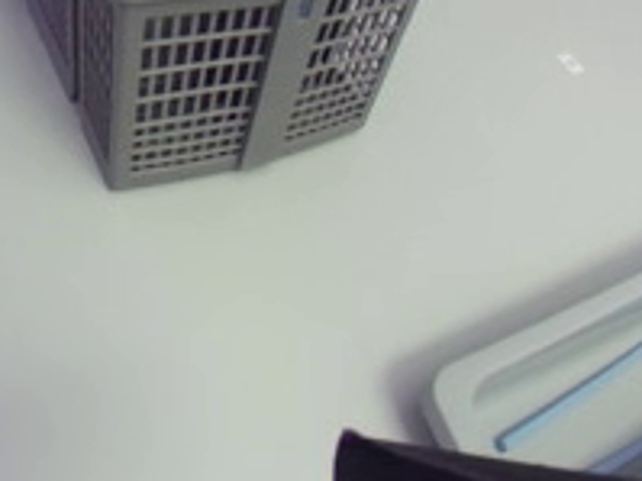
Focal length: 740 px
Prompt: Is point (482,85) less than 300 millimetres from the camera?
Response: No

Prompt: What's the depth of point (79,476) in this frame? Answer in a sentence.
Response: Along the camera's viewing axis, point (79,476) is 254 millimetres out.

Prompt: How much distance separates the camera from point (511,14)? Answer in a sentence.
Response: Along the camera's viewing axis, point (511,14) is 508 millimetres out.

Prompt: What distance is point (191,153) from the camera at? Answer in a sentence.
Response: Point (191,153) has a depth from the camera of 325 millimetres.

Prompt: Given point (591,427) and point (514,66), return the one closer to the camera. Answer in a sentence.
Response: Looking at point (591,427) and point (514,66), what sits nearer the lens is point (591,427).

Prompt: What's the range from the camera to point (562,92)? Answer in a sentence.
Response: The distance from the camera to point (562,92) is 470 millimetres.

Prompt: I need the actual distance from point (511,14) to point (591,427), not the on-screen one. Answer in a sentence.
Response: Point (511,14) and point (591,427) are 304 millimetres apart.

